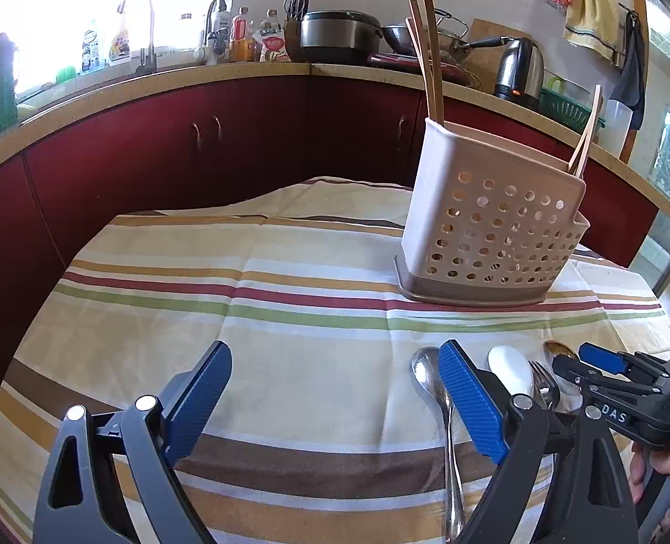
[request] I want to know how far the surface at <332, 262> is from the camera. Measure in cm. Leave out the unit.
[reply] 26.7
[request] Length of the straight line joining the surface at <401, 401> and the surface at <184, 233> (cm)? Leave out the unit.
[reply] 27.6
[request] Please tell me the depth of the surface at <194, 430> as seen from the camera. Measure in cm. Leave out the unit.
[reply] 7.2
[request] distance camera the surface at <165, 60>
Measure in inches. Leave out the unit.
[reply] 27.7
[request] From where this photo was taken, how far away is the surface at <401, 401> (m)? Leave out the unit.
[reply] 0.169
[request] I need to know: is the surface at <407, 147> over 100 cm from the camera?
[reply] no
